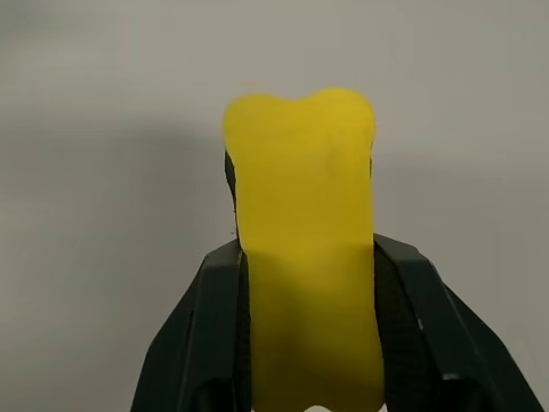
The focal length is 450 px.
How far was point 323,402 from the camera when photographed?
81mm

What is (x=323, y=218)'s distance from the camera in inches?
3.50

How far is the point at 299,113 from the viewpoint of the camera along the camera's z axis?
9.7 cm

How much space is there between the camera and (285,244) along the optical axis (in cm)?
8.7

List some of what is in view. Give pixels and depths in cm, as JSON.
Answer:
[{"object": "eraser", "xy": [305, 248], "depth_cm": 8.7}]

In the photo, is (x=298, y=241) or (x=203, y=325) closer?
(x=203, y=325)

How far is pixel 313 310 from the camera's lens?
0.084 meters

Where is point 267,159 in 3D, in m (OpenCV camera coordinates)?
(-0.001, -0.010, 0.093)

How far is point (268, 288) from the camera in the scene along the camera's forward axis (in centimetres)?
8.5

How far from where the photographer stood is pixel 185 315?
0.071 meters

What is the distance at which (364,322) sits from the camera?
8.4 centimetres

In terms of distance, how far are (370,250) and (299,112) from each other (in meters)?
0.033

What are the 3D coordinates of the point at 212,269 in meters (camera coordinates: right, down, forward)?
(-0.011, 0.011, 0.080)

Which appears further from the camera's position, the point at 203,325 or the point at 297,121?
the point at 297,121

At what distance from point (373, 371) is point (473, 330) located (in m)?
0.022

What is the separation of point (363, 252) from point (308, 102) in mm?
34
